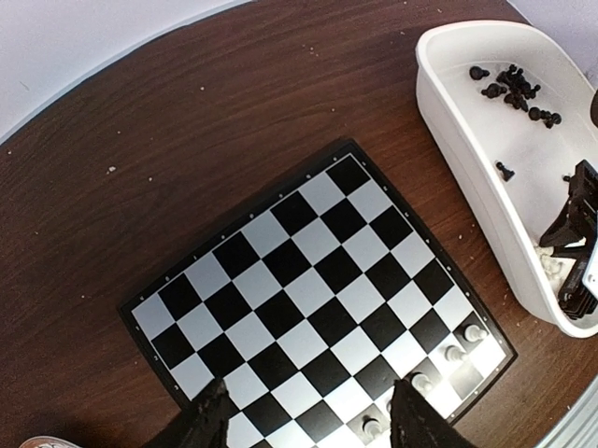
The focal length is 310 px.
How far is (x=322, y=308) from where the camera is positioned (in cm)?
25.9

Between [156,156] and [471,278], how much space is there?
0.35 m

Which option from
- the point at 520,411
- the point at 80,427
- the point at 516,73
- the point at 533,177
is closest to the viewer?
the point at 80,427

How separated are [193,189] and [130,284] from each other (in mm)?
114

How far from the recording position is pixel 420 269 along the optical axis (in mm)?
271

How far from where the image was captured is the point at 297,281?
0.866 ft

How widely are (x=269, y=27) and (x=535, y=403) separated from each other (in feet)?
1.87

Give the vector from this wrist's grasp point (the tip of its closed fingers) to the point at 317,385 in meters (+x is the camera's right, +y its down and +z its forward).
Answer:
(0.007, 0.074, 0.151)

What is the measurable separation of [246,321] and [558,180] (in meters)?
0.41

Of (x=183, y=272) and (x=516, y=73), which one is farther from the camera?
(x=516, y=73)

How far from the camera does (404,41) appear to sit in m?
0.36

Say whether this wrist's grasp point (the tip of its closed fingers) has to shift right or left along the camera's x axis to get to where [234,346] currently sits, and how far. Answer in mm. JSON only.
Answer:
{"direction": "left", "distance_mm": 63}

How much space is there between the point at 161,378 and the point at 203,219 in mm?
154

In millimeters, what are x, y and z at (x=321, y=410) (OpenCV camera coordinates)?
(12, 150, 238)

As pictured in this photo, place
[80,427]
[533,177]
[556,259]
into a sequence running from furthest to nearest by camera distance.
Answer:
[533,177], [556,259], [80,427]

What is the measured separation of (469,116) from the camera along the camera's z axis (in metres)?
0.33

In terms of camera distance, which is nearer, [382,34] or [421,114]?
[421,114]

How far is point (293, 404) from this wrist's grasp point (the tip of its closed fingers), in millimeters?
172

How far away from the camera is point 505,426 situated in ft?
0.82

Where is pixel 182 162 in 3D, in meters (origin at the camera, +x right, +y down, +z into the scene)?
(-0.129, -0.073, 0.303)

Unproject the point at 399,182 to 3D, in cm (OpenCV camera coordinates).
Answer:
(9.3, -5.2, 30.8)

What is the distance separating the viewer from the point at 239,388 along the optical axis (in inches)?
9.45

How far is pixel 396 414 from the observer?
85mm

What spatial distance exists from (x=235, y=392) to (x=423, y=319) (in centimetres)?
17.5

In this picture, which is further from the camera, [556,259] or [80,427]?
[556,259]

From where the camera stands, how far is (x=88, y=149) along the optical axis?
305mm

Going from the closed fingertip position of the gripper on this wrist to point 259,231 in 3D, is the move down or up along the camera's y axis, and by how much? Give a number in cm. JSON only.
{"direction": "up", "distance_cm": 5.5}
